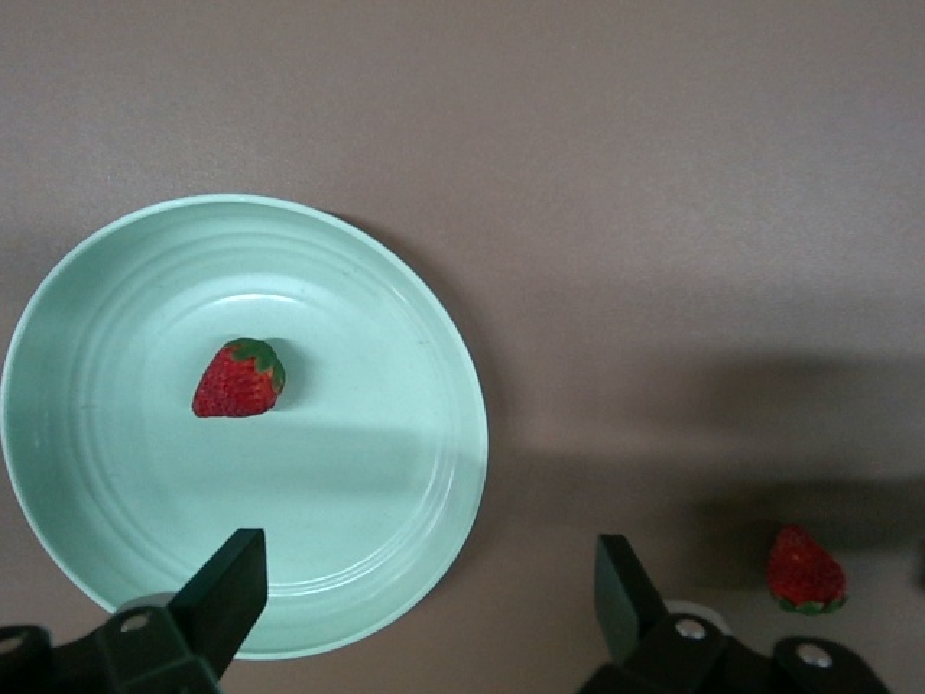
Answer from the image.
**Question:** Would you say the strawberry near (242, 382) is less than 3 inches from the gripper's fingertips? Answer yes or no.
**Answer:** No.

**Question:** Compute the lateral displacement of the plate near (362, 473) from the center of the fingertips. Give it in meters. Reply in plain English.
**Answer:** The arm's lateral step to align the jaws with the plate near (362, 473) is 0.037 meters to the left.

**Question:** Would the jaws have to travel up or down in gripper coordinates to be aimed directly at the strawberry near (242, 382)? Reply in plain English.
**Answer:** In the gripper's frame, the vertical direction toward the strawberry near (242, 382) is up.

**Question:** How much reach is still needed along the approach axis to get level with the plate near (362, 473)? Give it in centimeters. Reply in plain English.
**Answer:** In the pointing direction, the distance still to close between the jaws and the plate near (362, 473) is 8.8 centimeters.

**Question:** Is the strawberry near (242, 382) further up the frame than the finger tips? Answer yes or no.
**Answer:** Yes.

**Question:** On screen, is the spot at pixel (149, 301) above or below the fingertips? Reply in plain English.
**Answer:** The spot at pixel (149, 301) appears above the fingertips in the picture.

